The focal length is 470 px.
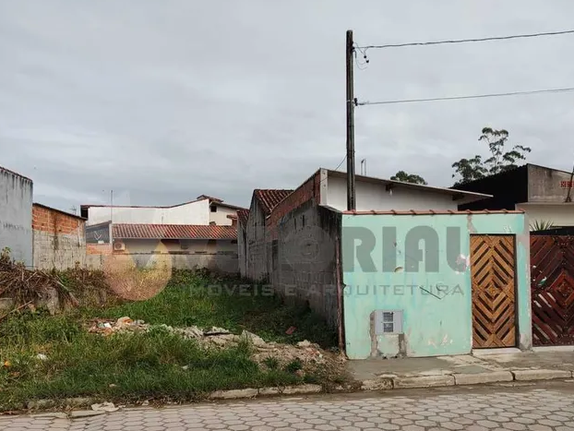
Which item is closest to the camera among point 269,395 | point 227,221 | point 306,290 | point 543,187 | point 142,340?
point 269,395

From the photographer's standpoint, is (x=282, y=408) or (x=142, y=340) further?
(x=142, y=340)

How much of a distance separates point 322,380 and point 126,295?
11.0 metres

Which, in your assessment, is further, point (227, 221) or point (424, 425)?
point (227, 221)

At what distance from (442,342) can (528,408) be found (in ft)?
8.45

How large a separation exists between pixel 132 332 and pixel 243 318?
12.4ft

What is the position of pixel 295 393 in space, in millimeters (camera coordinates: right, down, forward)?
(107, 2236, 5830)

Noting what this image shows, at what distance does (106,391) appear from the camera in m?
5.36

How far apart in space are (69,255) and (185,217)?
23.1m

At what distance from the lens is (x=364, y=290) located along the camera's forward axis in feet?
24.7

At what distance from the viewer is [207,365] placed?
20.9 ft

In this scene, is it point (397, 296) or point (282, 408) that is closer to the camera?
point (282, 408)

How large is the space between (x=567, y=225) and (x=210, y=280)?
15.3 metres

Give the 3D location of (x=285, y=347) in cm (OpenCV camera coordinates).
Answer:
(-3, 211, 747)

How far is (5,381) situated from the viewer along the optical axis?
558 cm

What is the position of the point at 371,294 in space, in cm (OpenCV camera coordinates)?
(133, 127, 752)

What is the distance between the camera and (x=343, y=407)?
16.7 ft

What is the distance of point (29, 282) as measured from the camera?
8.42m

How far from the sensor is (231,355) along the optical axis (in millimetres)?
6637

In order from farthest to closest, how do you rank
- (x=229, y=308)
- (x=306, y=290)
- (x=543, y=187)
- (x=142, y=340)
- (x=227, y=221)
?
(x=227, y=221) > (x=543, y=187) > (x=229, y=308) > (x=306, y=290) > (x=142, y=340)

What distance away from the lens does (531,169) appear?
58.6ft

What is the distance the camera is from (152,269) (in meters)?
25.1

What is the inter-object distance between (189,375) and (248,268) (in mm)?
16104
